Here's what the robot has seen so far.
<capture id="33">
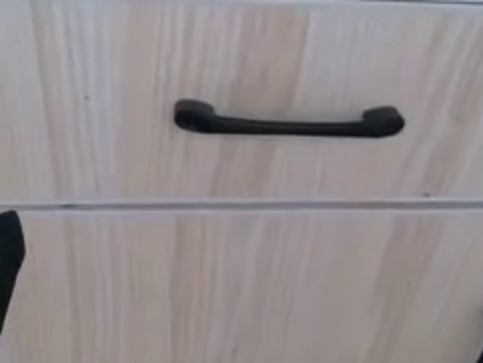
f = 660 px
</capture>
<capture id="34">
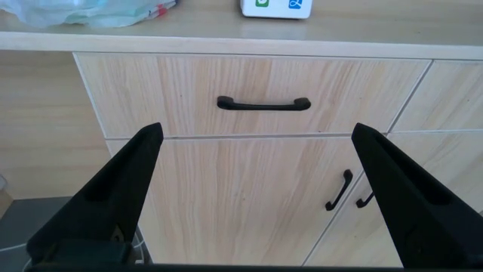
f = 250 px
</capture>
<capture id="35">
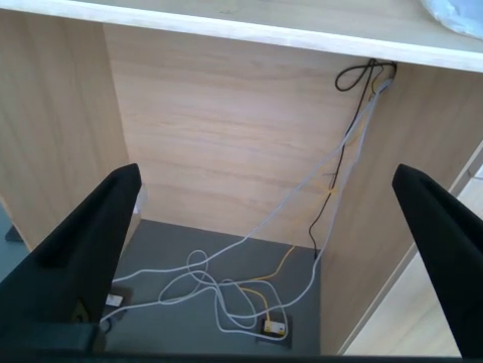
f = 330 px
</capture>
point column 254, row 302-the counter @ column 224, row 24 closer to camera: The counter @ column 224, row 24.
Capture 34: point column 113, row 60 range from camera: 30 cm.
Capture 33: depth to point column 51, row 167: 40 cm.
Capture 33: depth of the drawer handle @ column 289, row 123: 38 cm.
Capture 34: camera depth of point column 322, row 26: 35 cm.
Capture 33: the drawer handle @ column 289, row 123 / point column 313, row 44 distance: 4 cm.
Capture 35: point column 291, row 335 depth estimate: 111 cm.
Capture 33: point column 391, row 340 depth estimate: 53 cm.
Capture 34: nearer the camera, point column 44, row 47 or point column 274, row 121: Point column 44, row 47.
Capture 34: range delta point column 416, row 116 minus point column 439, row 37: 6 cm.
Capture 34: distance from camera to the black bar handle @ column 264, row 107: 34 cm.
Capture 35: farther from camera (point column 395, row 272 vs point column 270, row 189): Point column 270, row 189.
